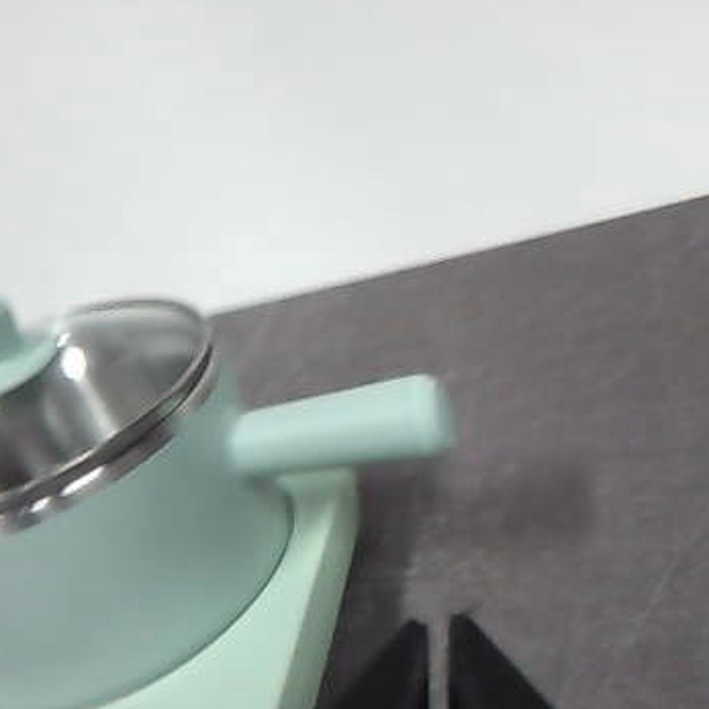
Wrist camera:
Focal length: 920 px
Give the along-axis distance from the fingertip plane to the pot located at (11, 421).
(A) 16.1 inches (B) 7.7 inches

(B)

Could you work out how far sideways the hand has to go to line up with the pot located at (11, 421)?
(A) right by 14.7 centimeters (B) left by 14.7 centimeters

(B)

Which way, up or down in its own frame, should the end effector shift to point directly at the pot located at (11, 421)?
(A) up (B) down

(B)

